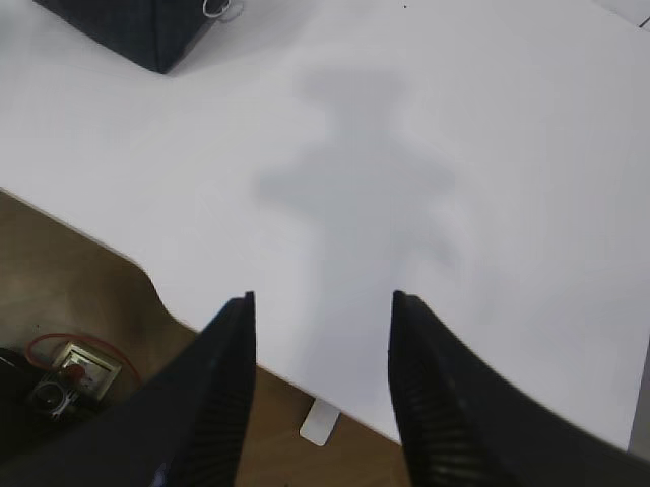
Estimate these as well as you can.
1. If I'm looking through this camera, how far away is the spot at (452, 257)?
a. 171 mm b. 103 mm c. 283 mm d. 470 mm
d. 470 mm
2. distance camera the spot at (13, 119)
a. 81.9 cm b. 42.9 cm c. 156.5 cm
b. 42.9 cm
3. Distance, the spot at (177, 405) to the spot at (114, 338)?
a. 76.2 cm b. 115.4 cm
b. 115.4 cm
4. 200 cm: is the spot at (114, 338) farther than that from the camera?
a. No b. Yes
a. No
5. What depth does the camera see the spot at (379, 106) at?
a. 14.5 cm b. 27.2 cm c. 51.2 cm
c. 51.2 cm
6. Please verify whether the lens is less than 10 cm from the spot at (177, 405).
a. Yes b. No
a. Yes
